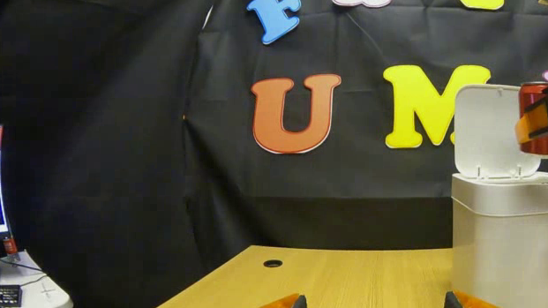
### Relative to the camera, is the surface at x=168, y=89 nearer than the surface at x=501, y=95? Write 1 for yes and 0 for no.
0

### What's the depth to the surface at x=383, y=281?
52.2 centimetres

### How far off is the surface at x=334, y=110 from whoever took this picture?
83.7 centimetres

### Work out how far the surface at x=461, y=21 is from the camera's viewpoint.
73.1 centimetres

